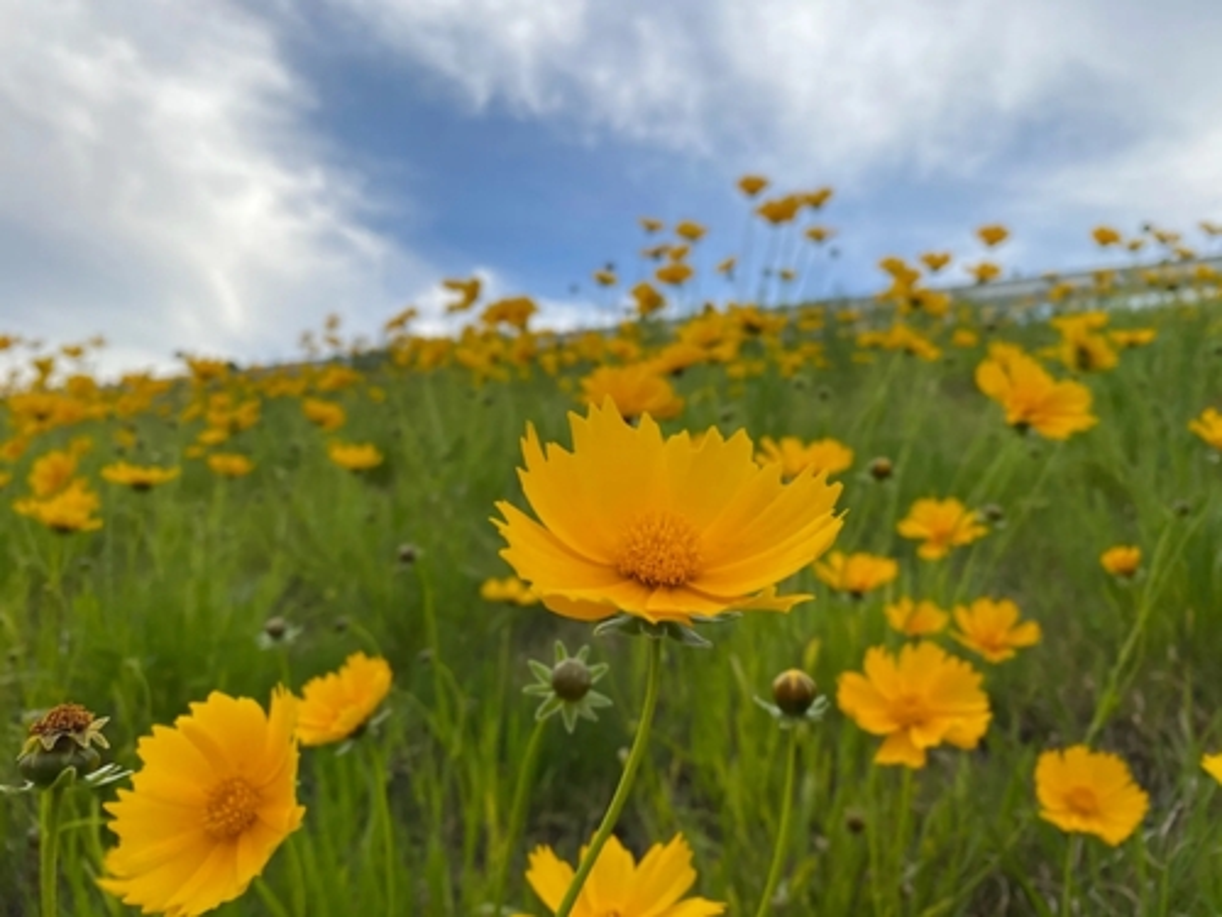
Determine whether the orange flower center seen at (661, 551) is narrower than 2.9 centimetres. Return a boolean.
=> true
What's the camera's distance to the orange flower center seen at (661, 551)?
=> approximately 0.232 metres
